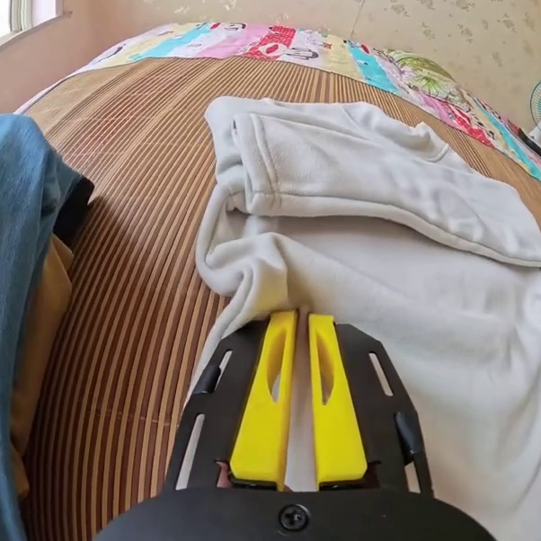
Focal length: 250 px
What's farther from the viewpoint: the surface at (172, 253) or the surface at (100, 433)?
Options: the surface at (100, 433) | the surface at (172, 253)

the surface at (172, 253)

Determine whether the surface at (125, 214) is positioned at a distance of less than 300 mm from the camera.
Options: No | Yes

Yes

Can you see whether the surface at (159, 277) or the surface at (137, 415) is farther from the camera?
Options: the surface at (137, 415) | the surface at (159, 277)

the surface at (159, 277)

100 mm: is the surface at (127, 298) farther than that from the camera?
Options: No | Yes

Yes

how far is the surface at (127, 298) from the surface at (172, 253) in real life
Options: 436 mm | 100 mm | 48 mm | 209 mm

48 mm

Estimate the true distance between the surface at (125, 214) and the surface at (100, 433).
Options: 628 mm | 94 mm | 177 mm | 333 mm

177 mm

